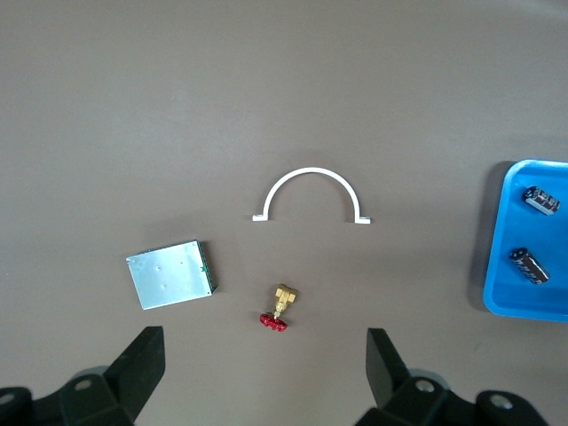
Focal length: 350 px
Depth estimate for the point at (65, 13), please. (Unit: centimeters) Depth: 57.6 cm.
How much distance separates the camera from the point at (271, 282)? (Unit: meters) It's about 0.625 m away.
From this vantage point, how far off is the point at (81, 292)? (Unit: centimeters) The depth is 64.5 cm.
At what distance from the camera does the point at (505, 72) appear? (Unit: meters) 0.554 m from the camera.
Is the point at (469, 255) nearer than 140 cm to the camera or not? yes
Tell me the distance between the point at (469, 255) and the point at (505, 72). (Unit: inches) I get 12.1 in.
